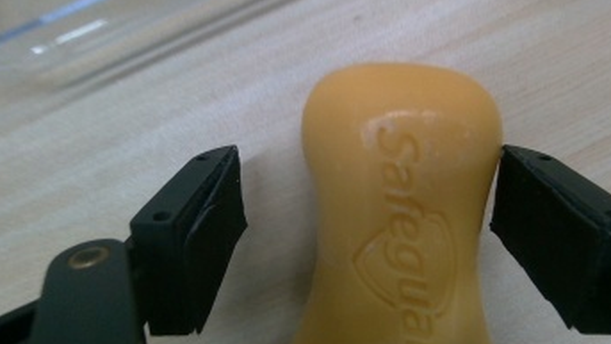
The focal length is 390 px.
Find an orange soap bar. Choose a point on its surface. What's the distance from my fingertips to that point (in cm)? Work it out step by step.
Where the fingertips would meet: pixel (364, 172), depth: about 11.4 cm
Orange soap bar: pixel (403, 123), depth: about 7.6 cm
Forward = object depth - fingertip depth = 7.6 - 11.4 = -3.8 cm
Right of the fingertips: about 0.4 cm
Down from the fingertips: about -1.2 cm
Straight-line distance = sqrt(forward^2 + right^2 + down^2) = sqrt((-3.8)^2 + 0.4^2 + (-1.2)^2) = 4.0 cm
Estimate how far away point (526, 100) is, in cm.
12.4
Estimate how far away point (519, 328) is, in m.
0.120
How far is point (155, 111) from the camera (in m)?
0.116
